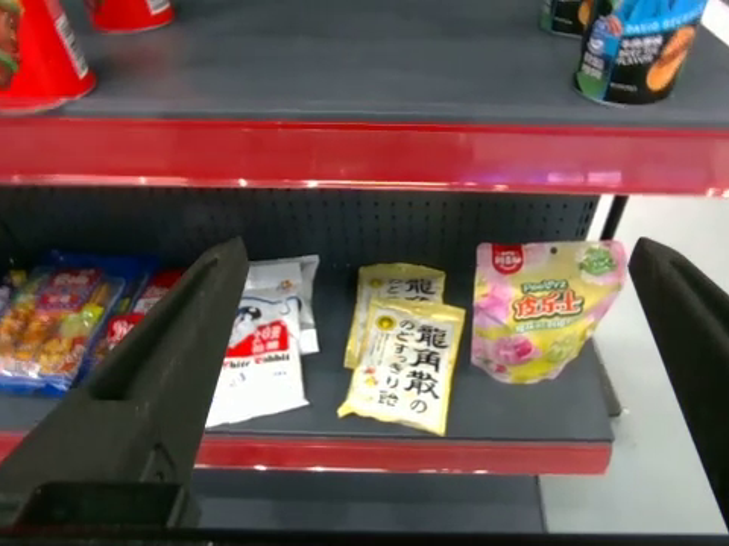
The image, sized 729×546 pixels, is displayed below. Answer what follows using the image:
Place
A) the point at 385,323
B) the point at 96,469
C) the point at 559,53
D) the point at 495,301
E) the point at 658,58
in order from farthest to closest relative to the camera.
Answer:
the point at 385,323 → the point at 495,301 → the point at 559,53 → the point at 658,58 → the point at 96,469

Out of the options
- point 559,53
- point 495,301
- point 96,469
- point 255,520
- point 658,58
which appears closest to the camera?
point 96,469

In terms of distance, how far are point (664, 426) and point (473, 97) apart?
1.123 meters

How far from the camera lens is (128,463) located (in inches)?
2.84

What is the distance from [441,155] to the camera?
30.4cm

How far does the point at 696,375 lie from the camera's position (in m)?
0.092

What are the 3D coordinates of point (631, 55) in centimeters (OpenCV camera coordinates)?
(15.5, -12.7, 28.0)

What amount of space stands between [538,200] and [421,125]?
0.459 metres

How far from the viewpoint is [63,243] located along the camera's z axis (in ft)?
2.707

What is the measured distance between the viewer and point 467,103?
309 mm

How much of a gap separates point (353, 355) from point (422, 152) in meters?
0.424

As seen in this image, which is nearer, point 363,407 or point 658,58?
point 658,58

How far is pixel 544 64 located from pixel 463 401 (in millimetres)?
421

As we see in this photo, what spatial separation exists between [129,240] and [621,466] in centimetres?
107.7

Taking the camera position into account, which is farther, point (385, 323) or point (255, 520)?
point (255, 520)

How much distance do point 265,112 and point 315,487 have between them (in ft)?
2.771

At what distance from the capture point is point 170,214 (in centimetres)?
76.6

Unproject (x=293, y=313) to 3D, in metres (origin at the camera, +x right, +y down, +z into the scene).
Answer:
(-0.094, 0.055, 0.692)

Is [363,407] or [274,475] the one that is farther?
[274,475]

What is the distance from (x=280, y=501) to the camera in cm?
96.9

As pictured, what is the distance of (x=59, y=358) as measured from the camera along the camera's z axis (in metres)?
0.680

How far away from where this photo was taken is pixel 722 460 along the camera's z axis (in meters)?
0.084

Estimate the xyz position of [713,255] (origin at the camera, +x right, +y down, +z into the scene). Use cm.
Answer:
(107.8, -5.4, 147.2)
